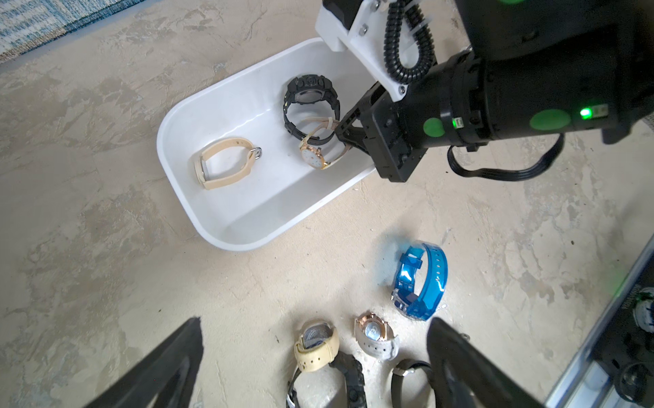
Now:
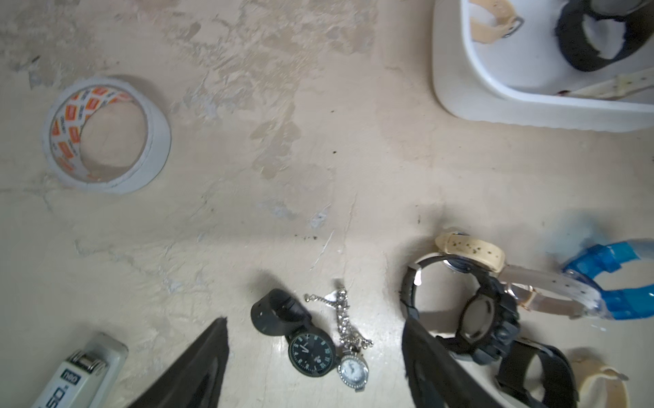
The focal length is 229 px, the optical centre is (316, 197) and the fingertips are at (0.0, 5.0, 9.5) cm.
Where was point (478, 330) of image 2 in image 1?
out of view
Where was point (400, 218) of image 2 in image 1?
[262, 351]
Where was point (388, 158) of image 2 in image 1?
[226, 310]
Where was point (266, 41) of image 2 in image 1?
[68, 297]
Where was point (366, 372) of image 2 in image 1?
out of view
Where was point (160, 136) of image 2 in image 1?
out of view
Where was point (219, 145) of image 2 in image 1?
out of view
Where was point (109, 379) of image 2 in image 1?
out of view
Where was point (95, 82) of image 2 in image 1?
out of view
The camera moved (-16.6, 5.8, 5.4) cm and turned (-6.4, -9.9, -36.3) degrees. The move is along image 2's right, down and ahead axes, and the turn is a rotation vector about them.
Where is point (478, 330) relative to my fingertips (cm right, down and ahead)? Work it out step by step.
In image 1: out of view, so can't triangulate
Estimated depth ~ 17.6 cm
Right of the camera ~ 12.6 cm
Down from the camera ~ 9.6 cm
Offset = (right, down, depth) - fingertips = (12.6, 9.6, 17.6) - (0.0, 5.0, 9.5) = (12.6, 4.6, 8.1) cm
Would the fingertips close on that exact spot? no
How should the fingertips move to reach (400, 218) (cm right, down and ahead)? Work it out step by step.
In image 1: (262, 351)
Lens distortion: small
Corrected for the turn = (262, 351) rotated by (6.4, 9.9, 36.3) degrees = (238, 268)
Disparity in x = 238 - 400 = -162 px
Pixels from centre = 238 - 316 = -78 px
Depth = (focal length * move right - pixels from centre * move ahead) / disparity = (229 * (-16.6) - (-78) * 5.4) / (-162) = (-3801.4 - (-421.2)) / (-162) = -3380.2 / (-162) = 20.9 cm
Right of the camera = (x - centre x) * depth / focal length = (400 - 316) * 20.9 / 229 = 7.7 cm
Down from the camera = (y - centre y) * depth / focal length = (218 - 197) * 20.9 / 229 = 1.9 cm
Offset = (right, down, depth) - fingertips = (7.7, 1.9, 20.9) - (0.0, 5.0, 9.5) = (7.7, -3.1, 11.4) cm
Would the fingertips close on that exact spot? no
